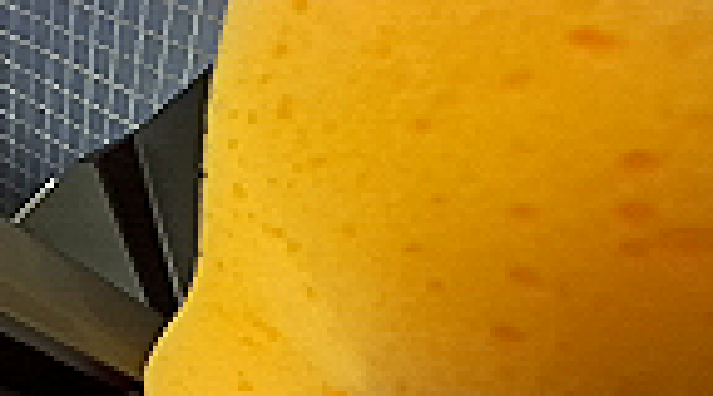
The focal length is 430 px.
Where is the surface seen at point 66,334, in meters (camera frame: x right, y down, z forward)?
(-0.124, 0.058, 0.177)

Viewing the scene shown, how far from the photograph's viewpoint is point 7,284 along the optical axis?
0.546 ft

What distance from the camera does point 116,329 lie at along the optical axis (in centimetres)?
19.1

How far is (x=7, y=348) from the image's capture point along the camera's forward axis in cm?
17.1

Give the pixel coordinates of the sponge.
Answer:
(482,185)

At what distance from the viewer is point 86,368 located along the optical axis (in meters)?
0.185

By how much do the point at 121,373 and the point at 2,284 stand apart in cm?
6.2

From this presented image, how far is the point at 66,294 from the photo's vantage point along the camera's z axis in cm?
18.0

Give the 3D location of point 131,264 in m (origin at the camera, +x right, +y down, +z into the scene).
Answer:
(-0.203, 0.060, 0.380)

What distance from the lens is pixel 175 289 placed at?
401 millimetres

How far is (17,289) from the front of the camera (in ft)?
0.552

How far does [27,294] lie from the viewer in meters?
0.170
